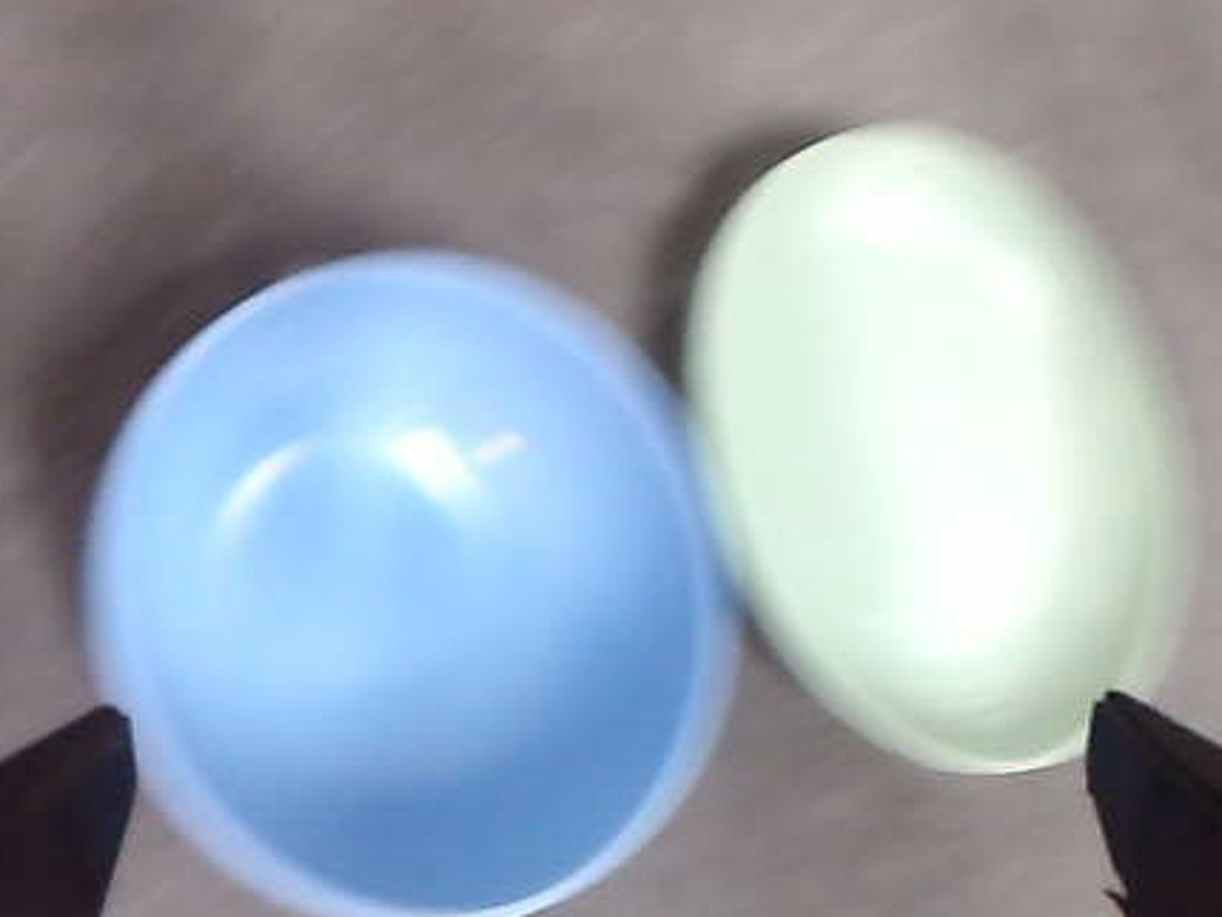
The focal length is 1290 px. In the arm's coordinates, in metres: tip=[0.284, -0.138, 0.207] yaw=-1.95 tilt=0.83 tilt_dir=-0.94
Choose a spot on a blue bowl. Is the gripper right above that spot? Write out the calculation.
Blue bowl: pixel (414, 616)
Spot straight below the gripper: (182, 807)
Gap right in the picture ≈ 0.049 m
Gap up in the picture ≈ 0.044 m
Picture right, in the arm's axes = (cos(yaw), sin(yaw)) = (cos(-1.95), sin(-1.95)) = (-0.370, -0.929)
Picture up, in the arm's axes = (-sin(yaw), cos(yaw)) = (0.929, -0.370)
Move = gap right × picture right + gap up × picture up = 0.049 × (-0.370, -0.929) + 0.044 × (0.929, -0.370) = (0.023, -0.062) m
Goal = tip + move = (0.284, -0.138) + (0.023, -0.062) = (0.307, -0.200) m
Length of the move = √(0.023² + (-0.062)²) = 0.066 m
Lined up (within 0.02 m)? 0.066 ≥ 0.02, so no
